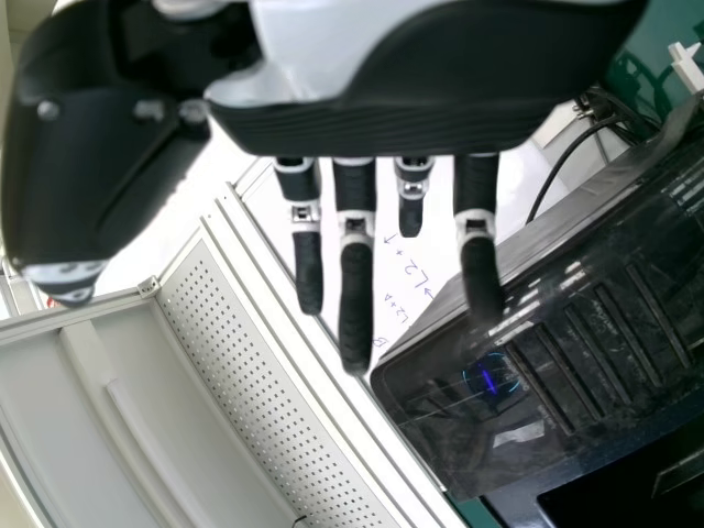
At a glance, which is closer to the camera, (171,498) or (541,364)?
(541,364)

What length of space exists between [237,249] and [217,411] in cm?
12.9

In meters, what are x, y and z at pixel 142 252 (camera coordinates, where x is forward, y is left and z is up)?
(0.312, 0.202, 0.005)

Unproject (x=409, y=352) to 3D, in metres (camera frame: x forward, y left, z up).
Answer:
(0.104, -0.007, -0.024)

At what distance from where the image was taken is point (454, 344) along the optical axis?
98mm

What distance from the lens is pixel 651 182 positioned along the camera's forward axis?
0.078m

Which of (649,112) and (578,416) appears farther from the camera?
(649,112)

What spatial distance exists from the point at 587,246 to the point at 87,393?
0.291 meters

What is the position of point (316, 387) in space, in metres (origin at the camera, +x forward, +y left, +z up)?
(0.273, 0.046, -0.089)

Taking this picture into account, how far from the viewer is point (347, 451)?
0.269 metres

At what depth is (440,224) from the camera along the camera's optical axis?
0.810 feet

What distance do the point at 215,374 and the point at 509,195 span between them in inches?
9.76

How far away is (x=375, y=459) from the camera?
10.38 inches

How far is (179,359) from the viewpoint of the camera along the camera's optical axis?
292 millimetres

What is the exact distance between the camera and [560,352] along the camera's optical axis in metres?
0.087

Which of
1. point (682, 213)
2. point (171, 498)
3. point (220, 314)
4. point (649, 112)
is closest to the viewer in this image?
point (682, 213)

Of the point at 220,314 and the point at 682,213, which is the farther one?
the point at 220,314

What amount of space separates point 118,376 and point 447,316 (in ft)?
0.812

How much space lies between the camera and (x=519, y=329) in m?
0.091

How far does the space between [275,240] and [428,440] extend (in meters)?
0.199

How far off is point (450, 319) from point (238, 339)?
228 mm

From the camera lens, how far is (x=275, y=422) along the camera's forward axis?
286mm

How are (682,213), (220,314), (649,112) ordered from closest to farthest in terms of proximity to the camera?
(682,213) < (649,112) < (220,314)
